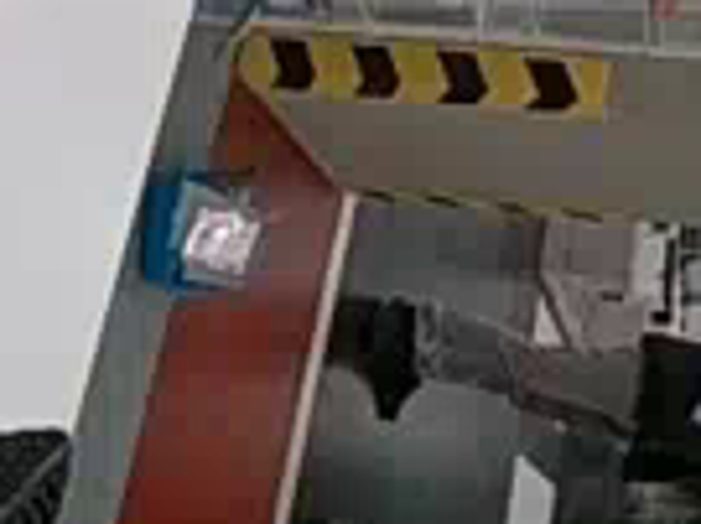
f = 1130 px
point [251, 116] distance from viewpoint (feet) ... 8.7
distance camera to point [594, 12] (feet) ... 7.3
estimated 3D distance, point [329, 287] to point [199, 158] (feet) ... 3.3
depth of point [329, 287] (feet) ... 10.9
